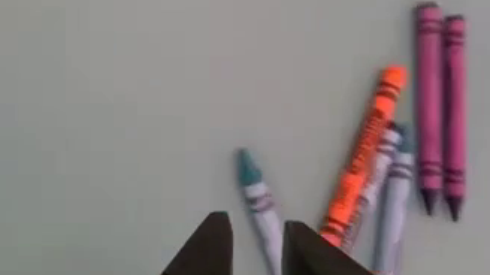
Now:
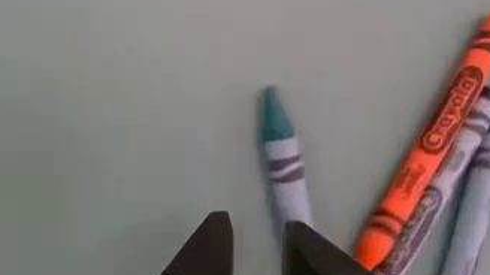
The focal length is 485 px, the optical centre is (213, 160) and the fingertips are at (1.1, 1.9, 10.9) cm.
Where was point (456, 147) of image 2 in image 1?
[373, 167]
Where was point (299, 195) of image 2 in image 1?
[272, 218]
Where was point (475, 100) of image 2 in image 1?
[382, 132]
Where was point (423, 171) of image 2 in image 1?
[353, 187]
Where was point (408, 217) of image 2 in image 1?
[347, 221]
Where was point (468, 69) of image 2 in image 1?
[374, 111]
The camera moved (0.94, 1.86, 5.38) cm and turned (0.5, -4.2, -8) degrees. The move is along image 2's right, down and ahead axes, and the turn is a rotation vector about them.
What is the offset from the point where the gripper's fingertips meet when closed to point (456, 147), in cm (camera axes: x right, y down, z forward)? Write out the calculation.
Match in image 1: (373, 167)
Lens distortion: small
Corrected for the turn = (373, 167) rotated by (-0.5, 4.2, 8) degrees = (410, 197)
Disparity in y = 197 - 147 = 50 px
Pixels from centre = 197 - 160 = 37 px
Depth = (focal length * move down - pixels from centre * move ahead) / disparity = (485 * 1.86 - 37 * 5.38) / 50 = (902.1 - 199.06) / 50 = 703.04 / 50 = 14.1 cm
Right of the camera = (x - centre x) * depth / focal length = (456 - 213) * 14.1 / 485 = 7.1 cm
Down from the camera = (y - centre y) * depth / focal length = (147 - 160) * 14.1 / 485 = -0.4 cm
Offset = (right, down, depth) - fingertips = (7.1, -0.4, 14.1) - (1.1, 1.9, 10.9) = (6.0, -2.3, 3.2) cm
Would the fingertips close on that exact spot? no
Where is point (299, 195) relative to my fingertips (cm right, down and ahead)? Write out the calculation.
Match in image 1: (272, 218)
Lens distortion: small
Corrected for the turn = (272, 218) rotated by (-0.5, 4.2, 8) degrees = (299, 233)
Disparity in y = 233 - 195 = 38 px
Pixels from centre = 233 - 160 = 73 px
Depth = (focal length * move down - pixels from centre * move ahead) / disparity = (485 * 1.86 - 73 * 5.38) / 38 = (902.1 - 392.74) / 38 = 509.36 / 38 = 13.4 cm
Right of the camera = (x - centre x) * depth / focal length = (299 - 213) * 13.4 / 485 = 2.4 cm
Down from the camera = (y - centre y) * depth / focal length = (195 - 160) * 13.4 / 485 = 1.0 cm
Offset = (right, down, depth) - fingertips = (2.4, 1.0, 13.4) - (1.1, 1.9, 10.9) = (1.3, -0.9, 2.5) cm
Would the fingertips close on that exact spot? no
